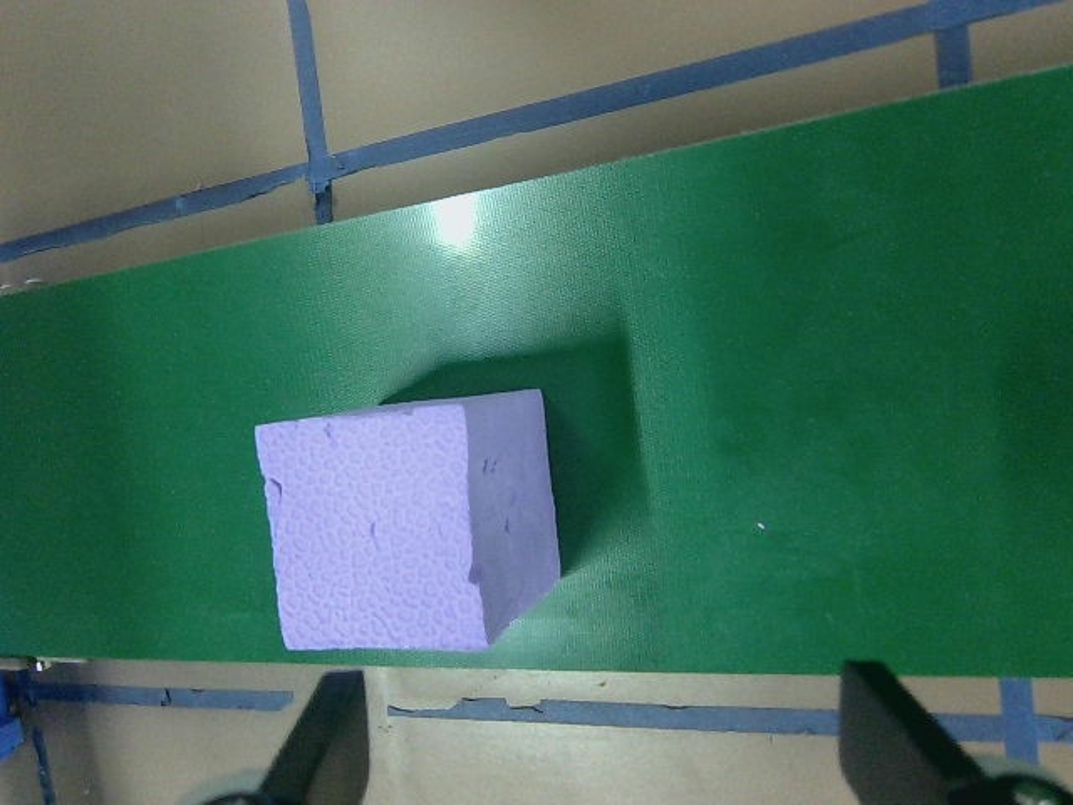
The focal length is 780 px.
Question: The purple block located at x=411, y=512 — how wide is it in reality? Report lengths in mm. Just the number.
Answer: 79

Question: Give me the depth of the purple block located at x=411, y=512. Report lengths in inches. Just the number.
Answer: 7.1

